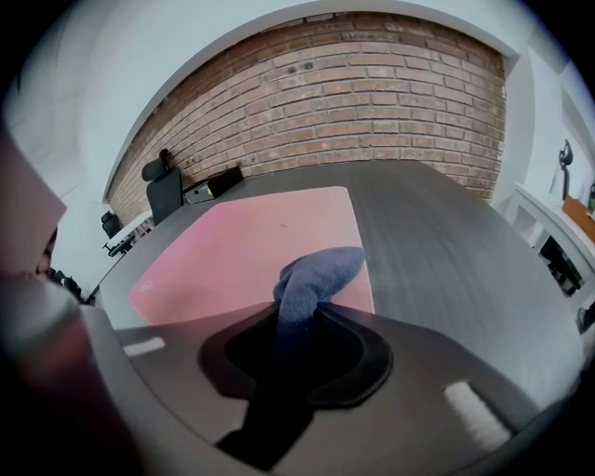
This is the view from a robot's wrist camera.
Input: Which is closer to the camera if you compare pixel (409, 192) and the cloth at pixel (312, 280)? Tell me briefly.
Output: That's the cloth at pixel (312, 280).
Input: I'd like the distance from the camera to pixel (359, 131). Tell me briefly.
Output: 49.4 cm from the camera.
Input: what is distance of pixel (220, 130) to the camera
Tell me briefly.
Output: The depth is 59.6 cm.
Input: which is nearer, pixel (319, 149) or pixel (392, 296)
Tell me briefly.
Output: pixel (392, 296)
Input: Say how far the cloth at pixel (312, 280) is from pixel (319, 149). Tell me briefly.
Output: I'd say 64.2 cm.
